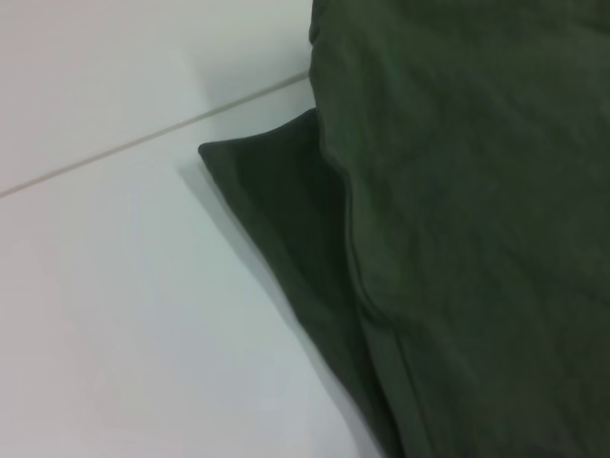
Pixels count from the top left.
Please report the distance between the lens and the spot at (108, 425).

8.6 inches

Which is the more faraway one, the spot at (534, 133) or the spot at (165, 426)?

The spot at (534, 133)

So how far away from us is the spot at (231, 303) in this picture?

9.6 inches

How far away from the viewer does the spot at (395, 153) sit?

10.9 inches

